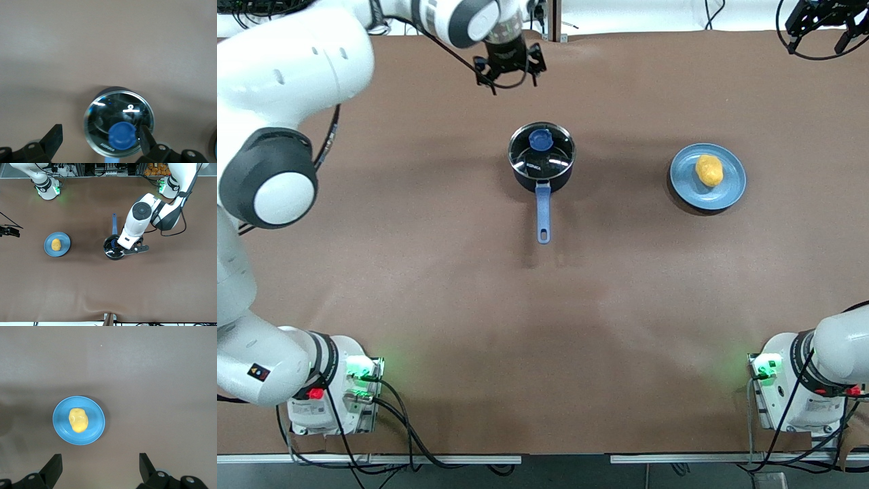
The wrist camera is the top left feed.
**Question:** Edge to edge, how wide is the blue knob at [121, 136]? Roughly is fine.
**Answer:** 2 inches

